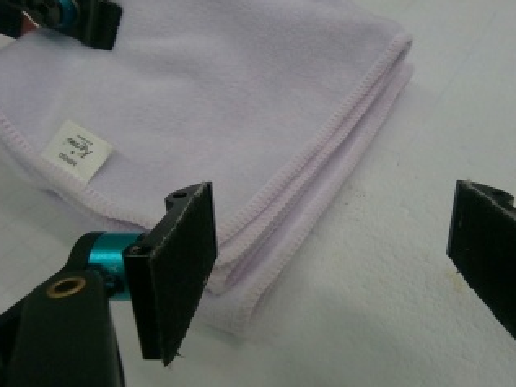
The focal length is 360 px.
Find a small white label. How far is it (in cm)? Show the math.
Pixel: (75, 150)
Endpoints: (65, 168), (90, 134)
Apparent size = sqrt((90 - 65)**2 + (168 - 134)**2) = 42 px
Physical size ~ 2.1 cm
Distance from the camera = focal length * physical size / apparent size = 360 * 2.1 / 42 = 18.0 cm
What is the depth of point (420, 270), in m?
0.151
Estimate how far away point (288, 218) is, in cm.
16.8
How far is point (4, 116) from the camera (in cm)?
17.7
